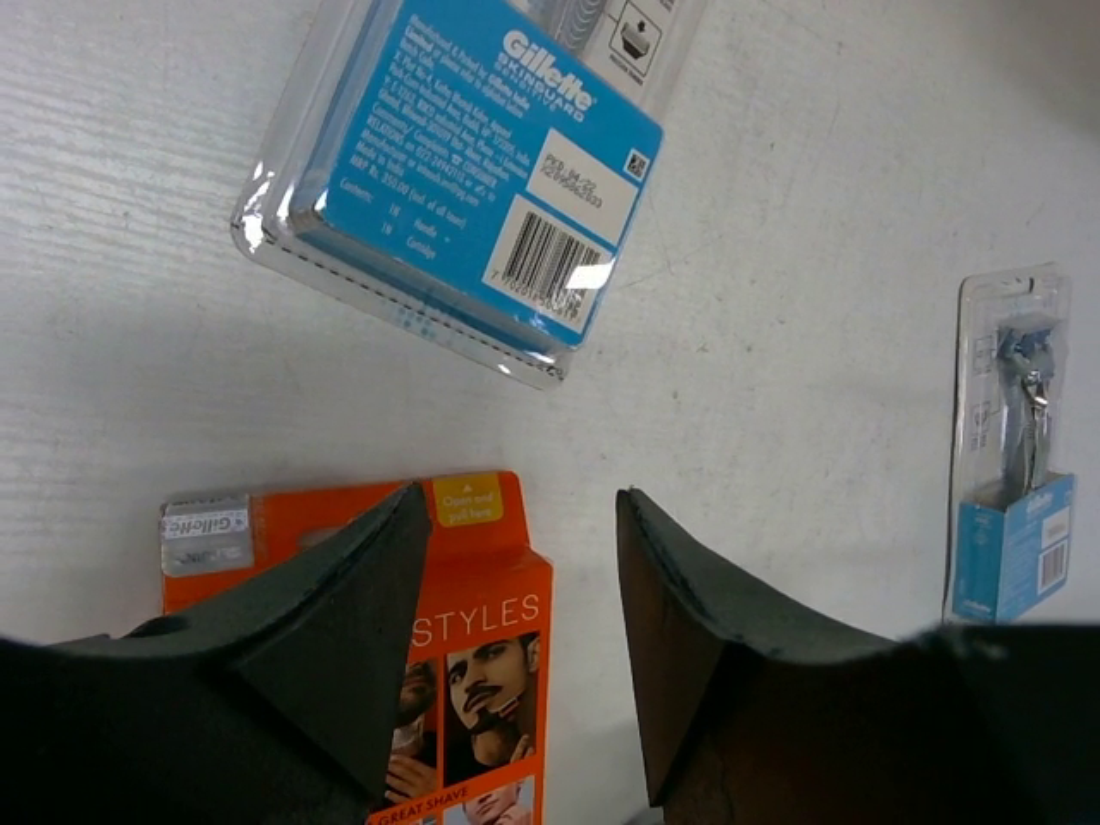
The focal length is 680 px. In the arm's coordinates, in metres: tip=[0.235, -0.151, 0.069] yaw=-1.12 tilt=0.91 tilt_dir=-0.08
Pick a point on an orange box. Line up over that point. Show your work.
Orange box: pixel (468, 760)
Where the gripper would land: (428, 458)
Offset right in the image ~ 0.001 m
Offset up in the image ~ -0.081 m
Image right, in the arm's axes = (cos(yaw), sin(yaw)) = (cos(-1.12), sin(-1.12)) = (0.436, -0.900)
Image up, in the arm's axes = (-sin(yaw), cos(yaw)) = (0.900, 0.436)
Move = offset right * image right + offset up * image up = 0.001 * (0.436, -0.900) + (-0.081) * (0.900, 0.436) = (-0.072, -0.036) m
Goal = tip + move = (0.235, -0.151) + (-0.072, -0.036) = (0.163, -0.187) m
Length of the move = sqrt((-0.072)**2 + (-0.036)**2) = 0.080 m
Lined up already (within 0.02 m)? 0.080 >= 0.02, so no
